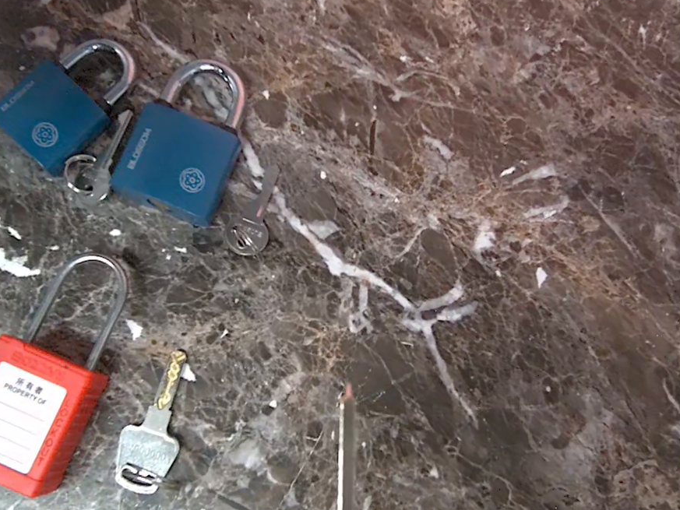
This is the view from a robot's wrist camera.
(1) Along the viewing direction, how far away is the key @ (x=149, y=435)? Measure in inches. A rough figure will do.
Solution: 8 inches
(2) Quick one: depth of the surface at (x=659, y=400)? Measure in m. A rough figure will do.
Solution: 0.24 metres
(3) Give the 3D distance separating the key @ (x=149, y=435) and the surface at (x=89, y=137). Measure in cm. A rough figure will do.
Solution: 12 centimetres
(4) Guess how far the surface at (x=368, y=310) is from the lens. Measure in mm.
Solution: 233 millimetres
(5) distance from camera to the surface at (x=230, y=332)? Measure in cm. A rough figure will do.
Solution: 23 centimetres
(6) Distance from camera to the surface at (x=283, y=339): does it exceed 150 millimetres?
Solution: yes
